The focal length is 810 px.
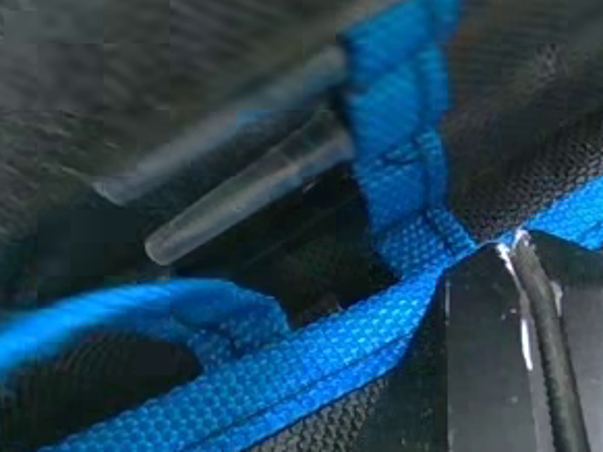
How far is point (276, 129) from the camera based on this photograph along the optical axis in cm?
9.2

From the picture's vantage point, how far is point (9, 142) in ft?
0.24

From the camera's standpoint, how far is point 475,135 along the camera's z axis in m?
0.11

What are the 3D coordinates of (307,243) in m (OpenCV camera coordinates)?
(0.001, 0.002, 0.110)

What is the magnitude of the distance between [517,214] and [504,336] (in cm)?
4.7

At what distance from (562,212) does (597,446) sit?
0.06 metres

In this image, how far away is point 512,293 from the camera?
77 mm

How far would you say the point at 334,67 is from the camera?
8.7 cm

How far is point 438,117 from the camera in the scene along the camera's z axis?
10.5 cm

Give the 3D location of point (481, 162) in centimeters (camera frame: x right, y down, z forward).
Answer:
(2.6, -0.9, 11.5)

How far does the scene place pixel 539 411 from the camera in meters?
0.06

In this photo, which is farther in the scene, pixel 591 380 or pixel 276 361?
pixel 276 361

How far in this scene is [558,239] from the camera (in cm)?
8.3

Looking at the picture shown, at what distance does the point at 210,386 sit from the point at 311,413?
0.01m

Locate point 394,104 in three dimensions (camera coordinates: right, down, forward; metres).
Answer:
(0.011, -0.015, 0.098)

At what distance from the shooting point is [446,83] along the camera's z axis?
0.10m

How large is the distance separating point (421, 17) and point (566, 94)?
0.04 metres

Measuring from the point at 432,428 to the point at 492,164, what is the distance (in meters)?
0.06
